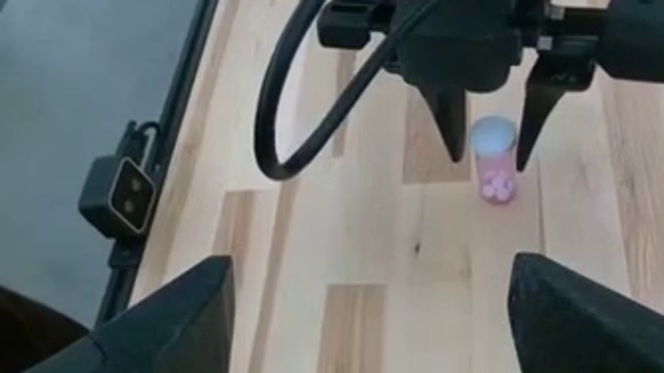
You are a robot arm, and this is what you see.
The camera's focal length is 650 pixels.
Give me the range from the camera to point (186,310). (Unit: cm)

Close to 8.1 cm.

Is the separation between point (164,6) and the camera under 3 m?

Yes

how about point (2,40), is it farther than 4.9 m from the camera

No

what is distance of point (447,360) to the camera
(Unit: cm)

That's 37.2 cm.

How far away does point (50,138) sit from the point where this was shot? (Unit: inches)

Roughly 72.0 in from the viewpoint.

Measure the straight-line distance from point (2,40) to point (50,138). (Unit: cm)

My estimate is 59.5 cm.

